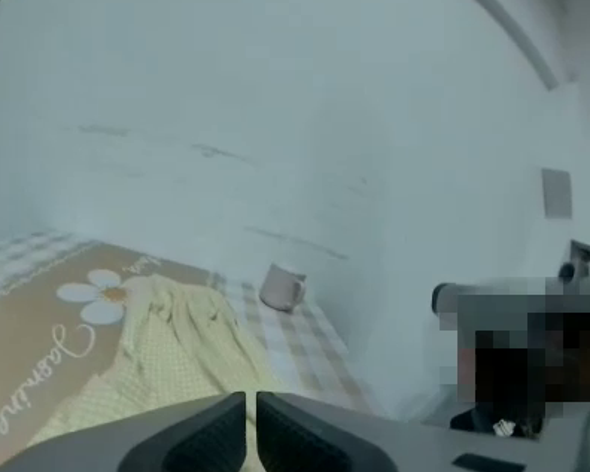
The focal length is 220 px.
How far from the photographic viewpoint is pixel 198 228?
1.698 ft

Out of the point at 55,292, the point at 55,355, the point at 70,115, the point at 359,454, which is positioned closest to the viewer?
the point at 359,454

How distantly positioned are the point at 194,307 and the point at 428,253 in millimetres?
701

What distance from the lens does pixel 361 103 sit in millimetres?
569

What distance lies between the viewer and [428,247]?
69.6 cm

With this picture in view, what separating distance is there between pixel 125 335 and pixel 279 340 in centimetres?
24.2

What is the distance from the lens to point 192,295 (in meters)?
0.385

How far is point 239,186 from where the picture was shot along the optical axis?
529 mm

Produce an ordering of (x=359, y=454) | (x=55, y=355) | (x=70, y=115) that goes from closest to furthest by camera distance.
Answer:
(x=359, y=454), (x=55, y=355), (x=70, y=115)

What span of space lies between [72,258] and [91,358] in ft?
0.991

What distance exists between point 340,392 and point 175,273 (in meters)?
0.406

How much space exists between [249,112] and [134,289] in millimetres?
460

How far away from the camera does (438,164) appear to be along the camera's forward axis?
0.655 m

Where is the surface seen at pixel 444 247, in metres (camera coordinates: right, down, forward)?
(0.498, 0.021, 0.715)

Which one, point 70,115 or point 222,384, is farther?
point 70,115

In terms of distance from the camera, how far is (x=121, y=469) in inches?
0.99

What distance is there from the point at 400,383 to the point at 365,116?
957mm

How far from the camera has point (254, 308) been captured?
1.407 feet

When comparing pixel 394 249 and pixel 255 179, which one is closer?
pixel 255 179

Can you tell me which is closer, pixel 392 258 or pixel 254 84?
pixel 254 84

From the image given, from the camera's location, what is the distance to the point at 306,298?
0.604 meters

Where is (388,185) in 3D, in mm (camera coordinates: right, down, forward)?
(254, -141, 624)

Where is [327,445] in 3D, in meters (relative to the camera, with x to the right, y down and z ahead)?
(0.014, 0.064, 0.052)
